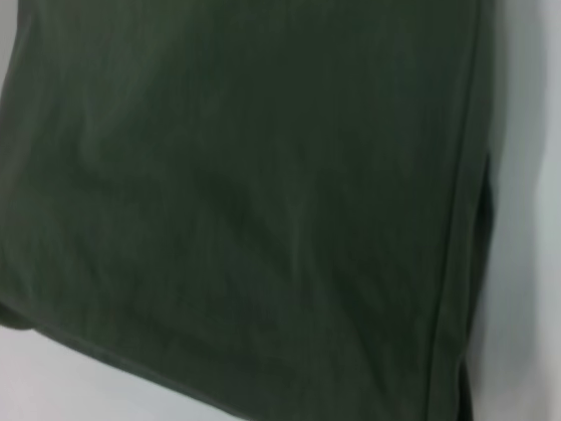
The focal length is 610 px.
The range from the camera to the shirt at [238, 189] is 10.1 inches.
The range from the camera to the spot at pixel [390, 382] is 8.7 inches.
The range from the camera to the spot at pixel [210, 205] is 10.3 inches.
The range from the camera to the spot at pixel [377, 129] is 9.2 inches.
